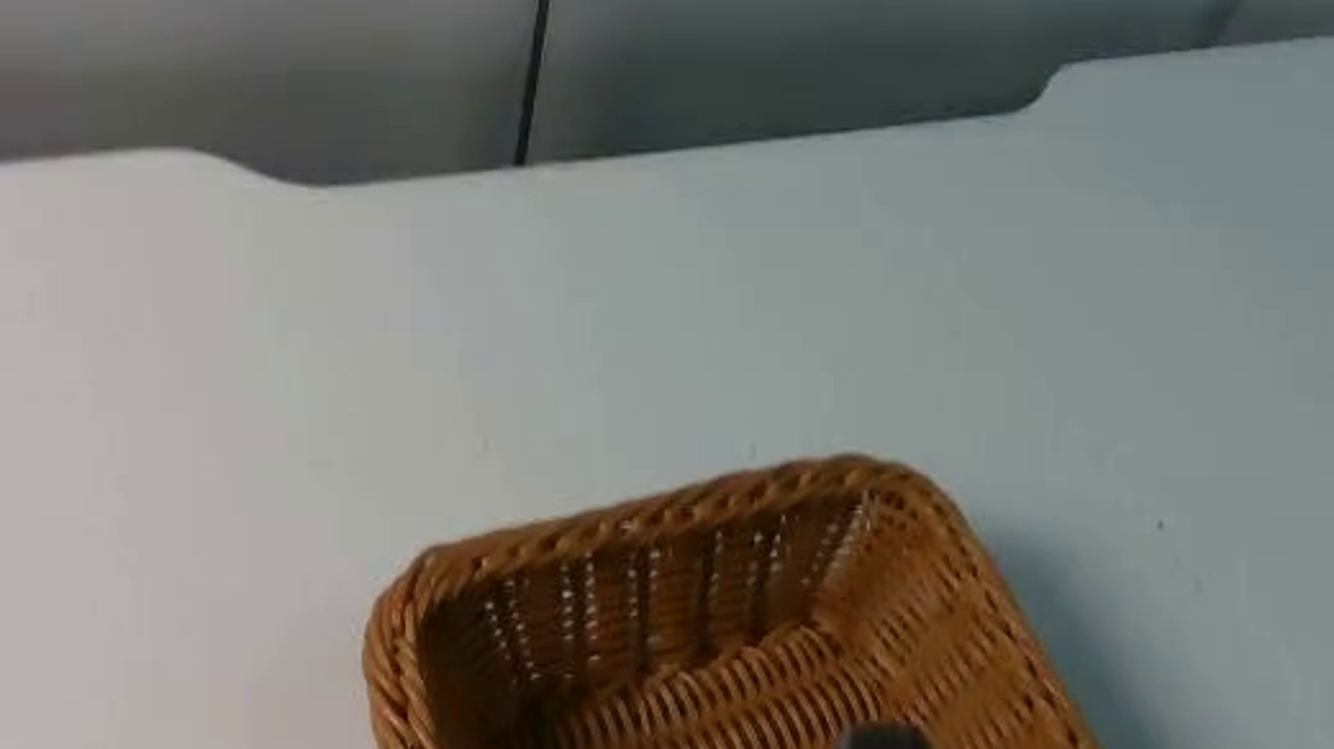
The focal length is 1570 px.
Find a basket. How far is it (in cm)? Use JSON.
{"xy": [642, 516], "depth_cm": 48.2}
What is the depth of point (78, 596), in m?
0.49
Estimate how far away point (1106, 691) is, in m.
0.57
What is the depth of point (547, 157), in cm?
74.3
